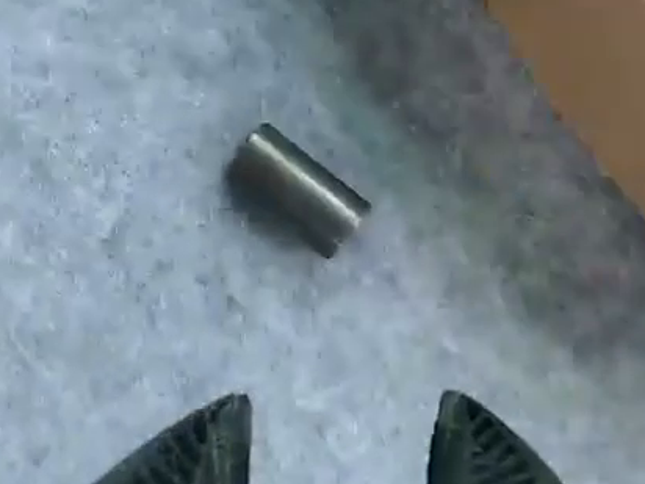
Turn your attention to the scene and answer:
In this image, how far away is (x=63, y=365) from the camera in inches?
7.25

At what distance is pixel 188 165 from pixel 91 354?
55 mm

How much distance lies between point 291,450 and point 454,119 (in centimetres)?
9.6

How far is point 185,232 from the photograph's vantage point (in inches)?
7.30

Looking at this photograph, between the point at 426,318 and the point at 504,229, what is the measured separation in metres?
0.031

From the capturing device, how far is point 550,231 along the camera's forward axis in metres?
0.184

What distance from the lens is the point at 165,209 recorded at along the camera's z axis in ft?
0.610

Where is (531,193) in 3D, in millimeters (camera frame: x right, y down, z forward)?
(55, -13, 184)

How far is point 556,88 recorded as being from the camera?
0.182m

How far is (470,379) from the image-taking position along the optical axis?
0.183 metres

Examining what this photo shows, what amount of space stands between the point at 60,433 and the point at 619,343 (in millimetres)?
148

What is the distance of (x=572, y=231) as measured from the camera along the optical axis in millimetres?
184

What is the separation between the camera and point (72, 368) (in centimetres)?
18.4

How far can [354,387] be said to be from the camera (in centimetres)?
18.3

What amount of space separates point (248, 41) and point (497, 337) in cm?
10.1

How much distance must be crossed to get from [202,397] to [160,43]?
9.2 cm

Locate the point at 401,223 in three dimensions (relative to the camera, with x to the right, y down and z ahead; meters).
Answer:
(0.021, -0.005, 0.185)

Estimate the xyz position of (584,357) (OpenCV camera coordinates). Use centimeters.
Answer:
(6.9, 3.0, 18.3)
